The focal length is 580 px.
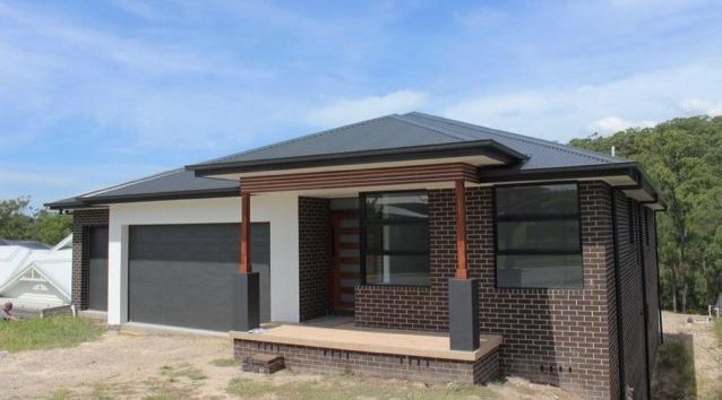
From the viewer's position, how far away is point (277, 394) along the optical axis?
23.9ft

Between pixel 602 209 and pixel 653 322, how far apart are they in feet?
32.2

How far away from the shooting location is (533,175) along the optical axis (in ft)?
26.0

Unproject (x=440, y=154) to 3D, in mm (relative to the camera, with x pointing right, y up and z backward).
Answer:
(1012, 581, -7414)

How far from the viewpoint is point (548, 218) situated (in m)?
8.31

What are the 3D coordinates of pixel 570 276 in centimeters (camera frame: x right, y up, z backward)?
(296, -108, -823)

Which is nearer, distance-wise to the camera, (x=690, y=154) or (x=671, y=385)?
(x=671, y=385)

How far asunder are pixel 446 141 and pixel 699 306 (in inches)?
1432

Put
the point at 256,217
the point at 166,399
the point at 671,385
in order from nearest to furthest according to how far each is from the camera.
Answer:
the point at 166,399 → the point at 256,217 → the point at 671,385

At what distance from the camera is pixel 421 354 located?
7559mm

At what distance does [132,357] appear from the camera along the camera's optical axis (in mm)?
10234

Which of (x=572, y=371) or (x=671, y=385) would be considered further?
(x=671, y=385)

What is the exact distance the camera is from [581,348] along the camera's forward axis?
26.4 feet

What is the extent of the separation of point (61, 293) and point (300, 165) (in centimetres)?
1122

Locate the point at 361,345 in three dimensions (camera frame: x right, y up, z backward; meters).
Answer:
(0.01, -2.00, -8.03)

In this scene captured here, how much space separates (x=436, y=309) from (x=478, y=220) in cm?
152

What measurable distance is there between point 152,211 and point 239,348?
5.19 meters

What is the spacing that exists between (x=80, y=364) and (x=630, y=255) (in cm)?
1007

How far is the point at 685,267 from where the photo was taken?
118ft

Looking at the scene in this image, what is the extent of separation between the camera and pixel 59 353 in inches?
423

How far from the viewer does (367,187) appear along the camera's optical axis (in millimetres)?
8367

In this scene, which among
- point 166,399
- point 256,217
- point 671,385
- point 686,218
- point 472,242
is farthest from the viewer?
point 686,218

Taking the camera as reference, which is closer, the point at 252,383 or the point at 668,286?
the point at 252,383
